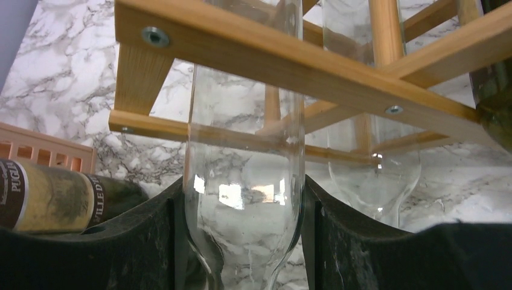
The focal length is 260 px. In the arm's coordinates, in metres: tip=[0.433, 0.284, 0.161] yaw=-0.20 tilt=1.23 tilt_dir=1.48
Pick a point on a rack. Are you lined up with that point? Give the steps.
Rack: pixel (219, 40)
Spot straight below the gripper: (248, 179)
Offset right in the picture: about 0.021 m, ignoring height (the point only appears left of the landing spot because of the viewpoint)
Offset up in the picture: about 0.024 m
Picture right, in the arm's axes = (cos(yaw), sin(yaw)) = (cos(-0.20), sin(-0.20)) = (0.980, -0.199)
Picture up, in the arm's axes = (-sin(yaw), cos(yaw)) = (0.199, 0.980)
Move = offset right * picture right + offset up * picture up = 0.021 * (0.980, -0.199) + 0.024 * (0.199, 0.980) = (0.025, 0.019) m
Goal = tip + move = (0.433, 0.284) + (0.025, 0.019) = (0.458, 0.303) m
Distance to move = sqrt(0.025^2 + 0.019^2) = 0.031 m
Lined up (within 0.02 m)? 0.031 >= 0.02, so no
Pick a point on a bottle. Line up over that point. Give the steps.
Bottle: pixel (55, 199)
Spot straight below the gripper: (248, 179)
Offset right in the picture: about -0.171 m
Offset up in the picture: about -0.002 m
Picture right, in the arm's axes = (cos(yaw), sin(yaw)) = (cos(-0.20), sin(-0.20)) = (0.980, -0.199)
Picture up, in the arm's axes = (-sin(yaw), cos(yaw)) = (0.199, 0.980)
Move = offset right * picture right + offset up * picture up = -0.171 * (0.980, -0.199) + (-0.002) * (0.199, 0.980) = (-0.168, 0.032) m
Goal = tip + move = (0.433, 0.284) + (-0.168, 0.032) = (0.265, 0.316) m
Distance to move = sqrt((-0.168)^2 + 0.032^2) = 0.171 m
Lined up already (within 0.02 m)? 0.171 >= 0.02, so no
